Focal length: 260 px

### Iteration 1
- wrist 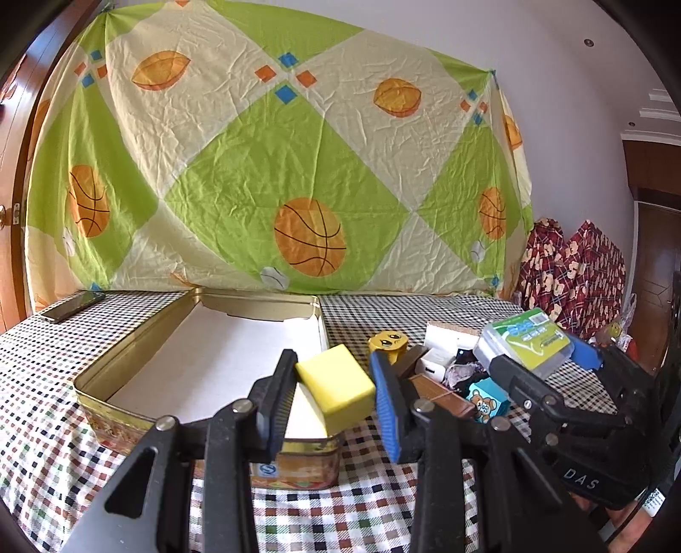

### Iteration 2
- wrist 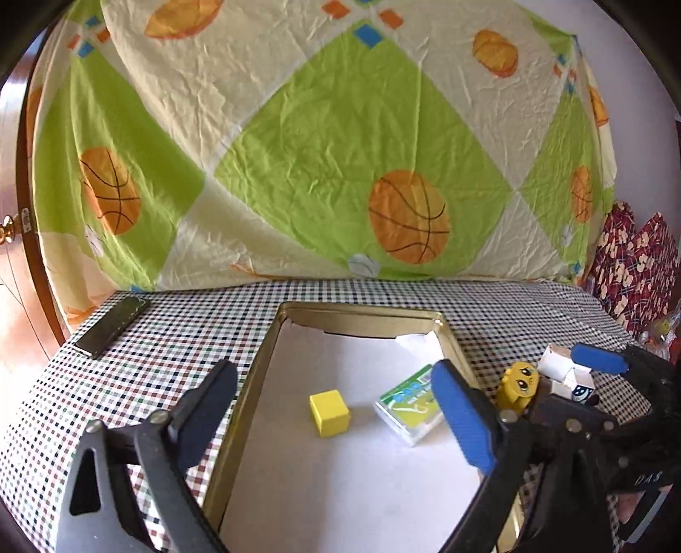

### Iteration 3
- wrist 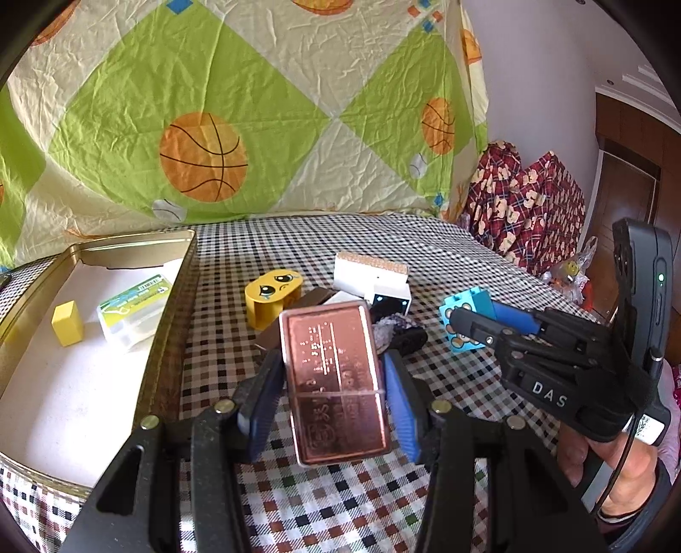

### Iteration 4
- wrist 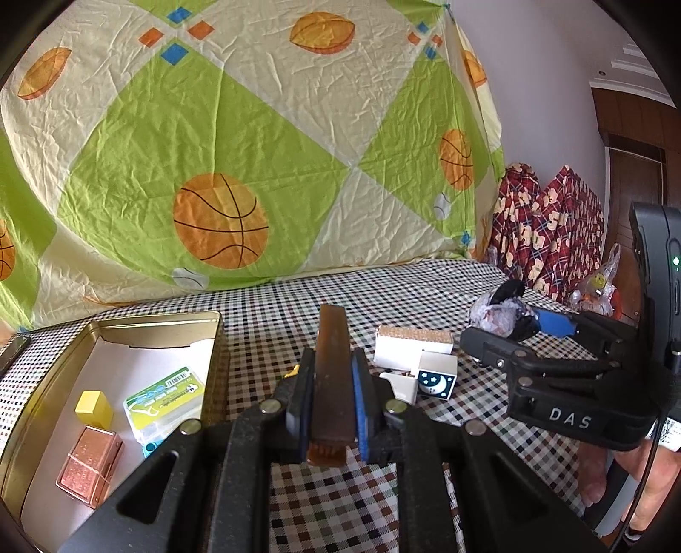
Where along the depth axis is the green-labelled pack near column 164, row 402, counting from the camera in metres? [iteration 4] Estimated at 0.158 meters.
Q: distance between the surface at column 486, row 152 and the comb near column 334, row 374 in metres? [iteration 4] It's about 0.805 meters.
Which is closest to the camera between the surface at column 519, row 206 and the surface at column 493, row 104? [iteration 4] The surface at column 493, row 104, I think.
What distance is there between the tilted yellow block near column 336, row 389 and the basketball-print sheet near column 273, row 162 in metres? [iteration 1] It comes to 0.471 meters.
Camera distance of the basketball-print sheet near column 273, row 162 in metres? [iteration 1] It's about 0.451 meters away.
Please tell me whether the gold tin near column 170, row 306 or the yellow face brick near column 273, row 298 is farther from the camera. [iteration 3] The yellow face brick is deeper.
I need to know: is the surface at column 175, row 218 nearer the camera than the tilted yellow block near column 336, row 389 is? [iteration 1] no
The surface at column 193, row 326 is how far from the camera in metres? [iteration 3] The camera is 0.207 meters from the surface at column 193, row 326.
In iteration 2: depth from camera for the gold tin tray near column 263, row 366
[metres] Close to 0.241 meters.
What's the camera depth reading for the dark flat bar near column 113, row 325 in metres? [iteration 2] Close to 0.294 meters.
